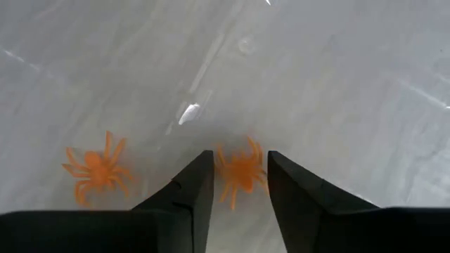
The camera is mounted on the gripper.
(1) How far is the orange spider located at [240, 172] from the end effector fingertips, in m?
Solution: 0.006 meters.
